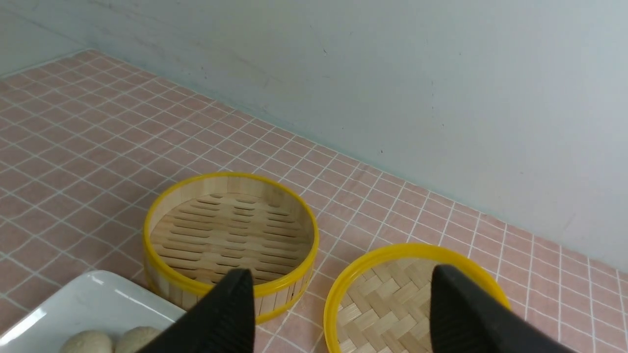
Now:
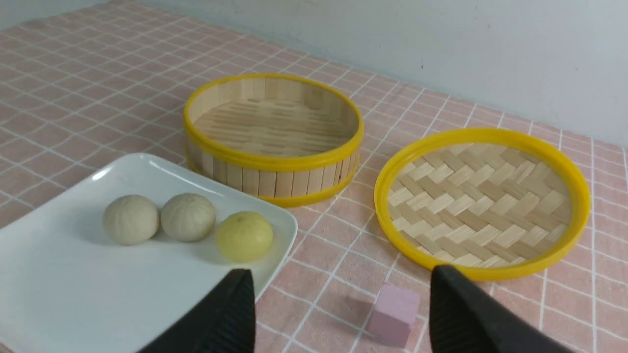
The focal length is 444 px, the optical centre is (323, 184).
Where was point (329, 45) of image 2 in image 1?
[295, 120]
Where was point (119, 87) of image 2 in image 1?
[82, 172]
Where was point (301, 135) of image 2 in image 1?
[259, 240]
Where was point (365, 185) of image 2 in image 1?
[318, 297]
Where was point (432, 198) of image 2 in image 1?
[379, 316]
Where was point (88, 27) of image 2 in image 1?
[53, 89]
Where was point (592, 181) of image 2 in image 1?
[528, 288]
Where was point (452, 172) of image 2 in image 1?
[398, 288]
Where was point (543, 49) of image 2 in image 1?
[492, 152]
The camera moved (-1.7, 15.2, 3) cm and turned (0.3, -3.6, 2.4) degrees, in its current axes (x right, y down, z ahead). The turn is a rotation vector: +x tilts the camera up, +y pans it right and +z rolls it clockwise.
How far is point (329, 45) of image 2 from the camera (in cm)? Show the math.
In image 1: (295, 120)
Lens distortion: small
Without the rotation = (295, 120) rotated by (-0.3, 3.6, -2.4) degrees = (320, 123)
Parallax in y = 123 − 45 = 78 px
Pixels from centre = 123 − 184 = -61 px
Depth = (focal length × move down − pixels from centre × move ahead) ÷ parallax = (444 × 15.2 − (-61) × 3) ÷ 78 = (6748.8 − (-183)) ÷ 78 = 6931.8 ÷ 78 = 88.9 cm
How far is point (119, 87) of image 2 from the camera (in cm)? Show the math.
In image 1: (82, 172)
Lens distortion: small
Without the rotation = (82, 172) rotated by (-0.3, 3.6, -2.4) degrees = (117, 184)
Parallax in y = 184 − 87 = 97 px
Pixels from centre = 184 − 184 = 0 px
Depth = (focal length × move down − pixels from centre × move ahead) ÷ parallax = (444 × 15.2 − 0 × 3) ÷ 97 = (6748.8 − 0) ÷ 97 = 6748.8 ÷ 97 = 69.6 cm
